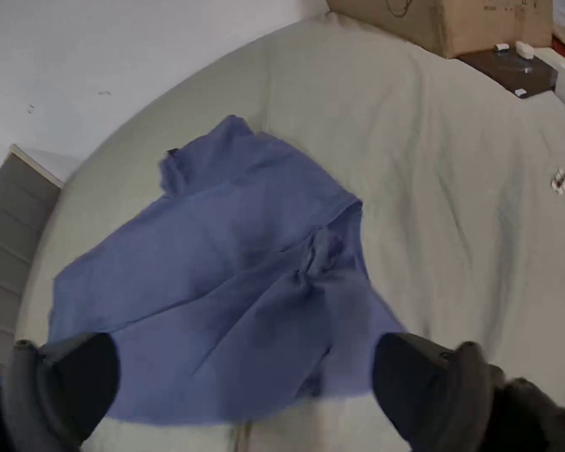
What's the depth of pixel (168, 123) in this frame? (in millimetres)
I'd say 581 mm.
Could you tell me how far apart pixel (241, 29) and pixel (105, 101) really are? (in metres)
Best guess: 0.627 m.
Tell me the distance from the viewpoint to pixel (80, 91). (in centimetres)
About 64.7 cm from the camera.
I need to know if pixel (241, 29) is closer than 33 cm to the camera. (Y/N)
N
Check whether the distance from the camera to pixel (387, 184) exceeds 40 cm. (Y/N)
N
